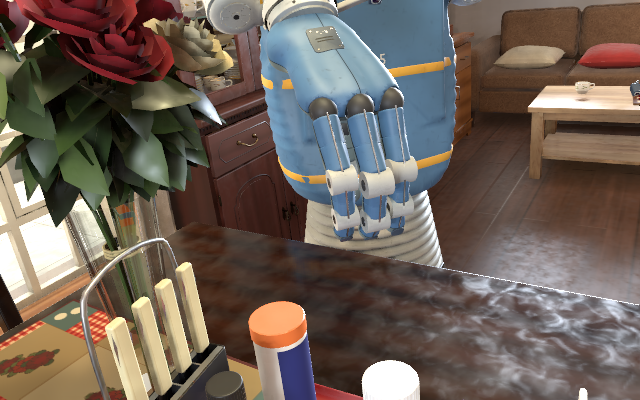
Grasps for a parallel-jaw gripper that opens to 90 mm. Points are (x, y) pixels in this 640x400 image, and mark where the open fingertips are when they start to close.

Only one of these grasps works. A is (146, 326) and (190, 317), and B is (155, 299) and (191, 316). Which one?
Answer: B

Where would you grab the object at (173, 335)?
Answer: [[150, 306], [188, 312]]

